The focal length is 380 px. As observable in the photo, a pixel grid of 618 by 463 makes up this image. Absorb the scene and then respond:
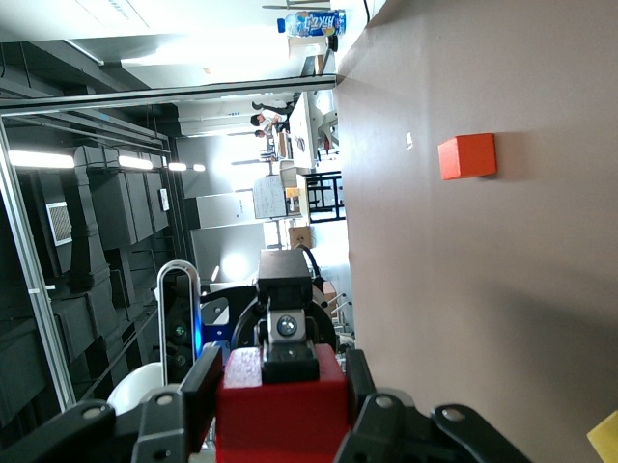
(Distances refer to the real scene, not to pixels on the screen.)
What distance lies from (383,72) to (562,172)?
560 mm

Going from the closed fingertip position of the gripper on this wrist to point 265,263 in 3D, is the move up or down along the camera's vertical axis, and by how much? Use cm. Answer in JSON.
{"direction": "up", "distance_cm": 4.4}

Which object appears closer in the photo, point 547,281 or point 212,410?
point 212,410

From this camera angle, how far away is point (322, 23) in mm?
1125

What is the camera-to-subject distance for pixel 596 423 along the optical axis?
0.348m

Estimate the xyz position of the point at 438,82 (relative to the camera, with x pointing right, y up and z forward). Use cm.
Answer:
(19.7, 23.4, 57.6)

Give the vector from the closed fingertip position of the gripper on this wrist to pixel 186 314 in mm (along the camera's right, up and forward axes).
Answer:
(-97, -11, 157)

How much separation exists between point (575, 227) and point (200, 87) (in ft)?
4.007

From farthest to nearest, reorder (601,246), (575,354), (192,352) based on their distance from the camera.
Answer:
(575,354), (601,246), (192,352)

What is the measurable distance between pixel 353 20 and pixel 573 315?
92.8 centimetres

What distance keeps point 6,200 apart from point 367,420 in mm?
1592

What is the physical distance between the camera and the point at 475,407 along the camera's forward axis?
57.5cm

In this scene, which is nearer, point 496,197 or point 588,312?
point 588,312

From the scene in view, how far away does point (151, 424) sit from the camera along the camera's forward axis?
10.4 centimetres

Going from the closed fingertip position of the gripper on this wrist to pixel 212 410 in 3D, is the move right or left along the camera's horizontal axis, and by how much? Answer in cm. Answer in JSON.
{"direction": "left", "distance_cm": 2.6}

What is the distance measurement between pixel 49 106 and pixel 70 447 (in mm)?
1565

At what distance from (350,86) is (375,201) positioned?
386mm

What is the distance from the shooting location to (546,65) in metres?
0.359

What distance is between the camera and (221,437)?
5.01 inches

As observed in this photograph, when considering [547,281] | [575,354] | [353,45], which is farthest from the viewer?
[353,45]

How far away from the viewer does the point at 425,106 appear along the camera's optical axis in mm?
637

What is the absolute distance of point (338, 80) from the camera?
1.279m

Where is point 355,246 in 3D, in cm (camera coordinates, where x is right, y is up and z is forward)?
(15.6, -4.7, 131.8)

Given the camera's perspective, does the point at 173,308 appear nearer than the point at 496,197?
Yes

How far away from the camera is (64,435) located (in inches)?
3.87

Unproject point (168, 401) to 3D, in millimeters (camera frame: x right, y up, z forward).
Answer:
(-44, -52, 114)

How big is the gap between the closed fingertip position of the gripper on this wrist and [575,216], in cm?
32.2
